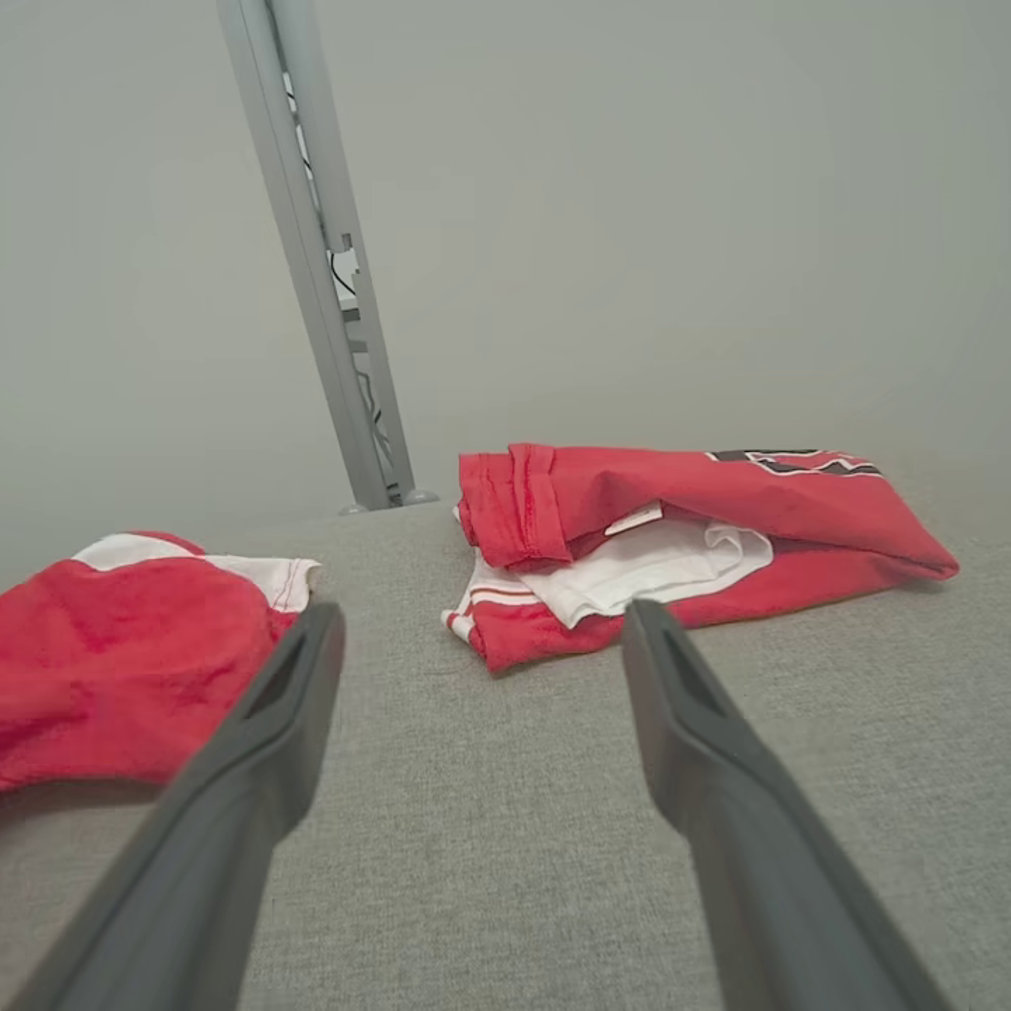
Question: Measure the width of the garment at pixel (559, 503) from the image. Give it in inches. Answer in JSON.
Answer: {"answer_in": 3.0}

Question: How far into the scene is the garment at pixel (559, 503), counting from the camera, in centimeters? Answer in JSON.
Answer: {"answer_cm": 32.0}

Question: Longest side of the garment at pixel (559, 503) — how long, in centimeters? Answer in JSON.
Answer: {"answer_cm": 18.7}

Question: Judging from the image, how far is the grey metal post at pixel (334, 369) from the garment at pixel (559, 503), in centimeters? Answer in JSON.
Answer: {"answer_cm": 43.3}

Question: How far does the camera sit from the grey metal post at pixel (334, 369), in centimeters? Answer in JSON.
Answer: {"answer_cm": 68.1}

